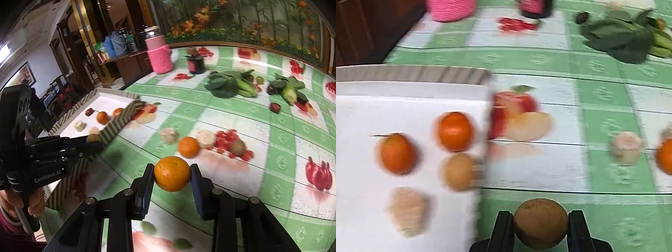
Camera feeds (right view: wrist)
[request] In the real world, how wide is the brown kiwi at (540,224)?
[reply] Approx. 0.023 m.
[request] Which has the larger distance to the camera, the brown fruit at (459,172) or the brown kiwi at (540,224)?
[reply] The brown fruit.
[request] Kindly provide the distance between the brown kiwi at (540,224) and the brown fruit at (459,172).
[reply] Approx. 0.086 m.
